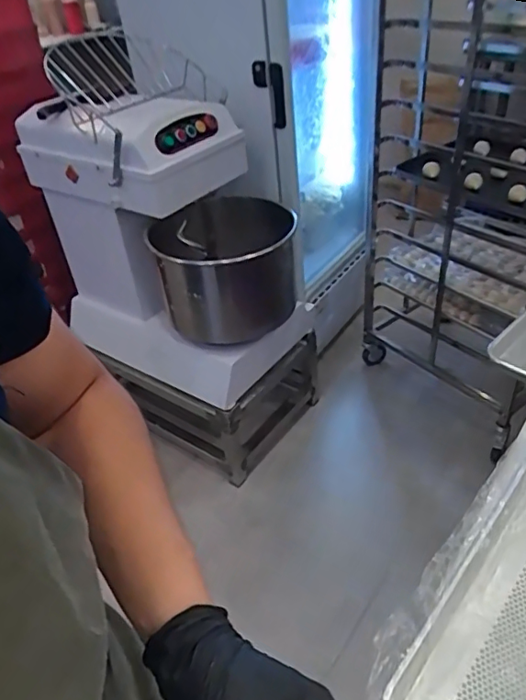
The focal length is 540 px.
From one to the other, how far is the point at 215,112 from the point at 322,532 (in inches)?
50.69

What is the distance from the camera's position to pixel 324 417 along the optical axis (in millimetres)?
1933

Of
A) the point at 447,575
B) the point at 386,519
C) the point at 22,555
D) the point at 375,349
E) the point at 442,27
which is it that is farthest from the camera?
the point at 375,349

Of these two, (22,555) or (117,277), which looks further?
(117,277)

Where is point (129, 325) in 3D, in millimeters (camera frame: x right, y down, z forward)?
(-409, -76, 1673)

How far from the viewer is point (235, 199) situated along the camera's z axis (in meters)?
1.533

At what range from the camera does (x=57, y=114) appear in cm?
140.2

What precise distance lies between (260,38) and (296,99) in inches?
8.92

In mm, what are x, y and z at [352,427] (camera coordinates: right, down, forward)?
(321, 278, 1927)

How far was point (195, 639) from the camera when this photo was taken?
1.031 feet

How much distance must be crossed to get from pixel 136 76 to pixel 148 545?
4.982 feet

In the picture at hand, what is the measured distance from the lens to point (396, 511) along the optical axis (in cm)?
164.1

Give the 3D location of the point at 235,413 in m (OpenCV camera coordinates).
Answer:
(-0.078, 0.180, 1.539)

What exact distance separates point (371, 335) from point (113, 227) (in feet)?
3.297

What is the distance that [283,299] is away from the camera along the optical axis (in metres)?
1.534

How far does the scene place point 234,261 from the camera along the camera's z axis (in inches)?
55.90

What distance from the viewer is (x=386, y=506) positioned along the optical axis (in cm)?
166.3

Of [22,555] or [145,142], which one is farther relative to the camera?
[145,142]

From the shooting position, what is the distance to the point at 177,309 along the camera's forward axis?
1481mm

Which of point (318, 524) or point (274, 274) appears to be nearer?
point (274, 274)

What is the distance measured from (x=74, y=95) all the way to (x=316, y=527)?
1.399 meters

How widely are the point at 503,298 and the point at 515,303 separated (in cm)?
3.4

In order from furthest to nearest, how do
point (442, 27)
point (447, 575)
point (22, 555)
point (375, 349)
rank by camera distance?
point (375, 349) > point (442, 27) > point (447, 575) > point (22, 555)
